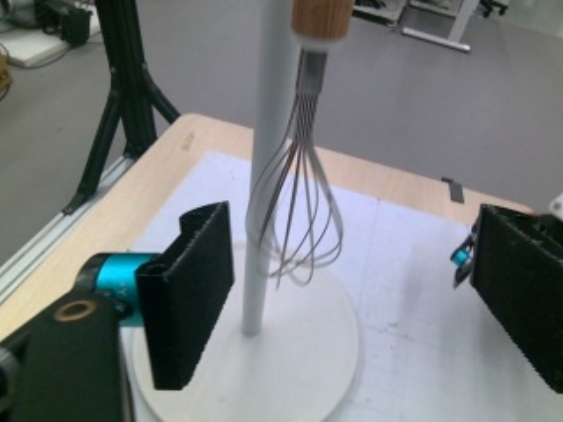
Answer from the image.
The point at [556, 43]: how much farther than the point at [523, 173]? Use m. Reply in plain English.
The point at [556, 43] is farther by 1.4 m.
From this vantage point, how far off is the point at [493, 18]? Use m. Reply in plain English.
About 3.4 m from the camera.
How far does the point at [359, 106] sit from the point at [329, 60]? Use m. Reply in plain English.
I get 0.5 m.
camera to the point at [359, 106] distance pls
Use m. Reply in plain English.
Approximately 1.9 m.
